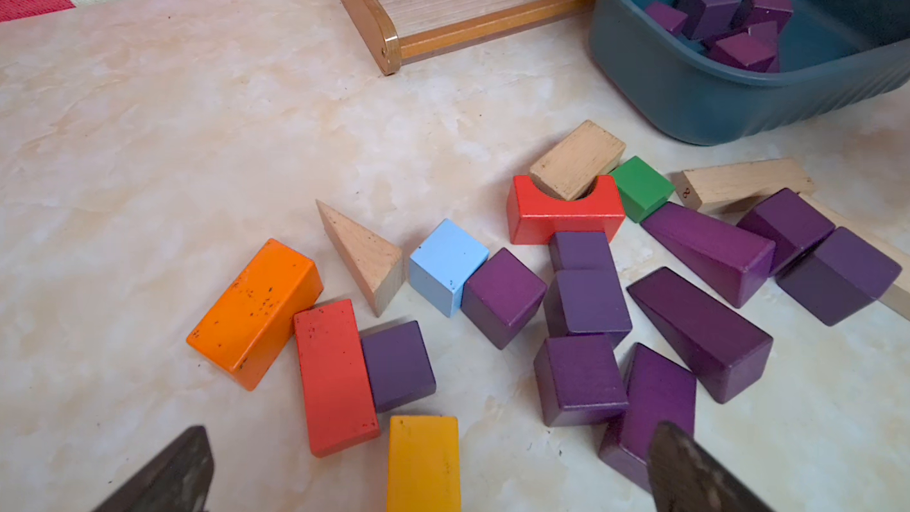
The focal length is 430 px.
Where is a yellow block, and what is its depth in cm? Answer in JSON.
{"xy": [425, 473], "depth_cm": 17.3}
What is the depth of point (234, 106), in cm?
32.6
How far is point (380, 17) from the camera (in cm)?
32.5
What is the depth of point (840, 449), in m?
0.19
